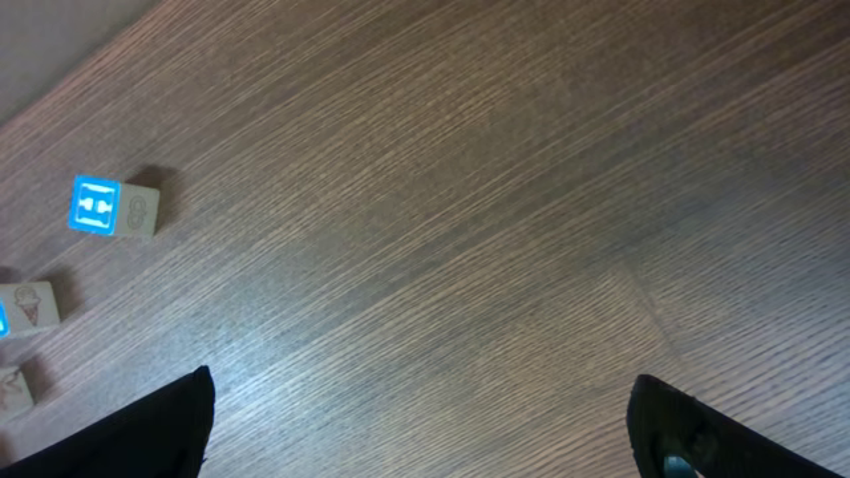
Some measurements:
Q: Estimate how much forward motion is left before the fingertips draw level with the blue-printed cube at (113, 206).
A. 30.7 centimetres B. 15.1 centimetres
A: B.
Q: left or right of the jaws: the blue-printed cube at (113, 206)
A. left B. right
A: A.
